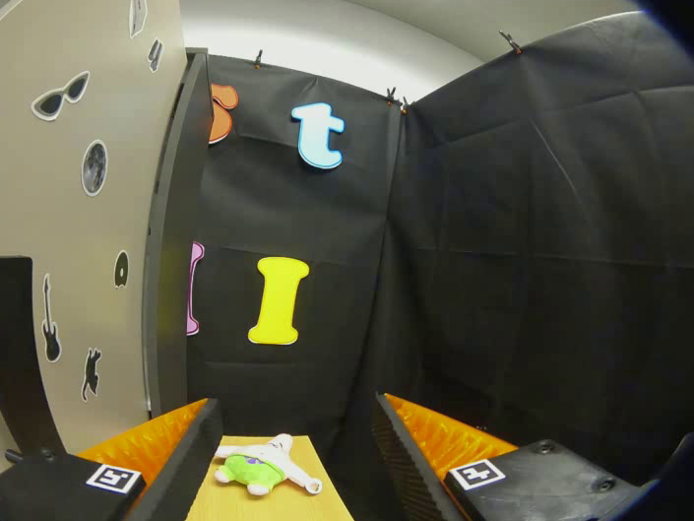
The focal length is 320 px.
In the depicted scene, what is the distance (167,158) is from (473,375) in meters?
0.761

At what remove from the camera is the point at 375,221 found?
106.0cm

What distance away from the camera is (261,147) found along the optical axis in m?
0.852

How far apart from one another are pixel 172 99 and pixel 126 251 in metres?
0.245

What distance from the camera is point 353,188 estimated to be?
1016 millimetres

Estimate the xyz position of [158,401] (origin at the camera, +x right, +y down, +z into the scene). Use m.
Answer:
(-0.255, 0.230, 0.344)

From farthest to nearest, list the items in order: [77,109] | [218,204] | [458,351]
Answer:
[218,204] > [458,351] > [77,109]

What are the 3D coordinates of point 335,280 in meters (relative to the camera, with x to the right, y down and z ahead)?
(-0.037, 0.072, 1.011)

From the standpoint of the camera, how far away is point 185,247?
0.523m

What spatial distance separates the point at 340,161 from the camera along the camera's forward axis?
0.980 m

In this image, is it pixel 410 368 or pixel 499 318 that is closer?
pixel 499 318

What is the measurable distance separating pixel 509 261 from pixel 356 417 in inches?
32.52

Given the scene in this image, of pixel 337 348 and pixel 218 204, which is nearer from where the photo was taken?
pixel 218 204

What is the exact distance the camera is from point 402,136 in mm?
1073

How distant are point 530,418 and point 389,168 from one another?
3.133 ft

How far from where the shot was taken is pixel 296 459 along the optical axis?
0.662m

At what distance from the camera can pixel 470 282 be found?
0.726 metres

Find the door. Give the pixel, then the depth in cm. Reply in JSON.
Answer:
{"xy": [55, 221], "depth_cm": 11.7}
